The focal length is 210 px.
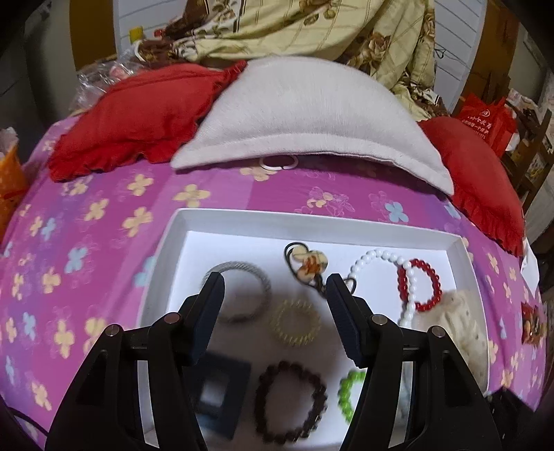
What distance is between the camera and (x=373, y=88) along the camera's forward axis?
0.827ft

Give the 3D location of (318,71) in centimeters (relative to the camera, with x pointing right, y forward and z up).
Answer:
(6.5, 25.1, 23.0)

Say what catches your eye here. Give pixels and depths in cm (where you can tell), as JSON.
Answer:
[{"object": "gold coil tie", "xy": [296, 323]}, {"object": "white tray", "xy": [312, 226], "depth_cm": 19.5}, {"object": "white bead bracelet", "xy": [377, 258]}, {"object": "heart-charm hair tie", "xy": [308, 264]}, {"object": "grey hair tie", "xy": [239, 295]}]

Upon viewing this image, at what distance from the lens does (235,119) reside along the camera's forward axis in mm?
232

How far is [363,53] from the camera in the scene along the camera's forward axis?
0.505m

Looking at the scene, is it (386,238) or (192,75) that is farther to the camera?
(192,75)

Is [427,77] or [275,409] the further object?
[427,77]

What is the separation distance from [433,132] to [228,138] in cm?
44.3

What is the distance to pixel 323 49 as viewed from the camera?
446 millimetres

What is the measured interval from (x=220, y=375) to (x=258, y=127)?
0.812 ft

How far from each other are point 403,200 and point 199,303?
0.292 m

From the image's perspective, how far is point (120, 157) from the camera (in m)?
0.248

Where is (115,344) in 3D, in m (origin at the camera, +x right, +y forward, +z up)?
(-0.059, 0.054, -0.043)

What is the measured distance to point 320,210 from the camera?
237mm

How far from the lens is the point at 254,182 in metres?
0.254

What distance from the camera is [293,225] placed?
19.6cm

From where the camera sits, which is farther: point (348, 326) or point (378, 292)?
point (378, 292)

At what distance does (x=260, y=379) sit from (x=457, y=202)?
40.0cm
